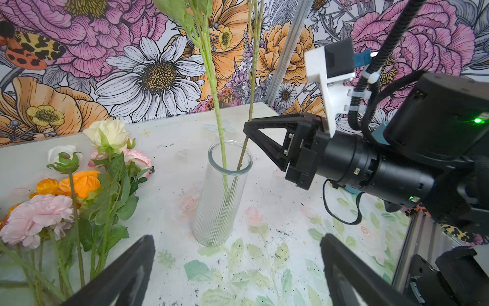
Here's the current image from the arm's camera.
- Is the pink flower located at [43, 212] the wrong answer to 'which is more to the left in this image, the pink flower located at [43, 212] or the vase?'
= no
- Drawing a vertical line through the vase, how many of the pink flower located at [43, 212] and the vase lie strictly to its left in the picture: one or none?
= one
